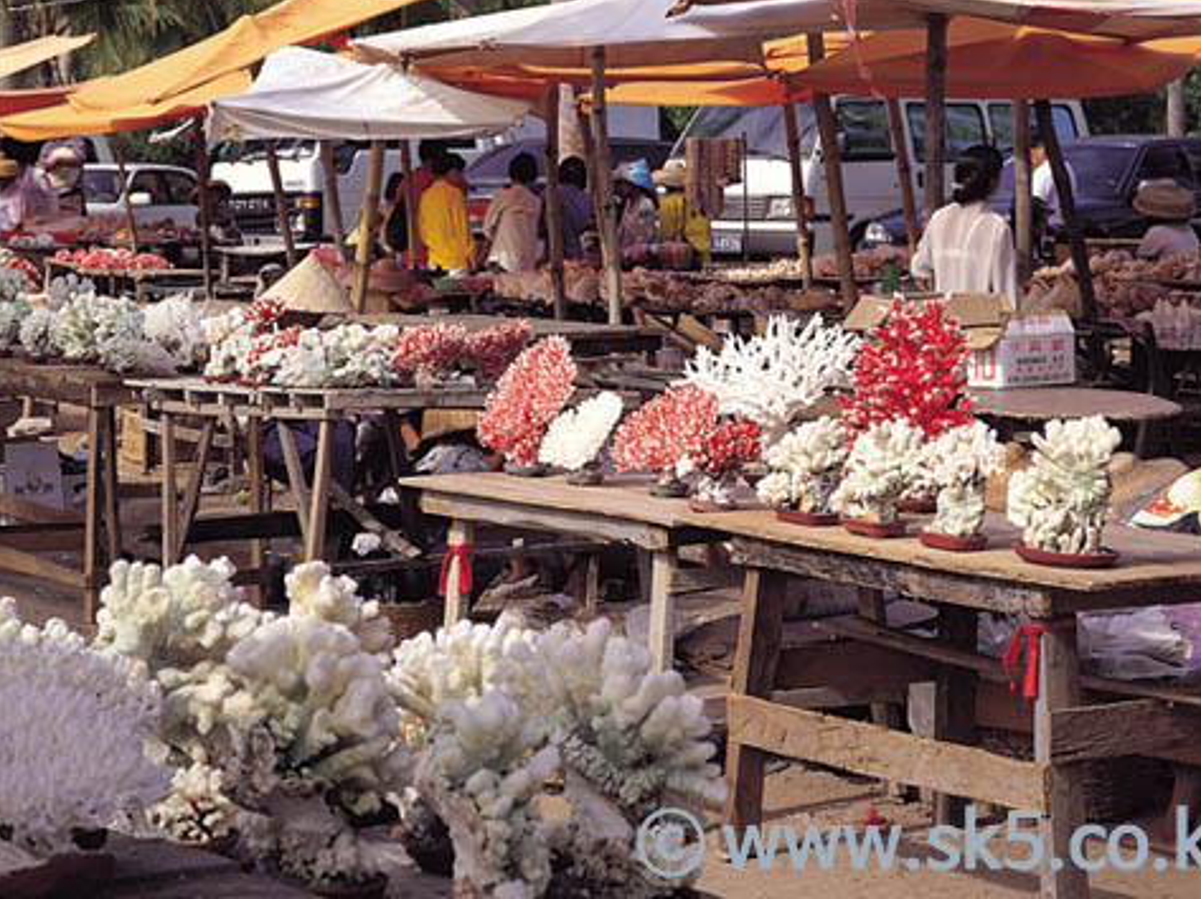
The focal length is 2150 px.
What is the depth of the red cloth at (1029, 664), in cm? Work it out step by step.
Edge pixels: (1071, 619), (1025, 700)
Real size: about 19.0 cm
Size in the image = sqrt((1071 - 1025)^2 + (700 - 619)^2) = 93 px
Distance from the camera = focal length * real size / size in the image = 2150 * 19.0 / 93 = 439.2 cm
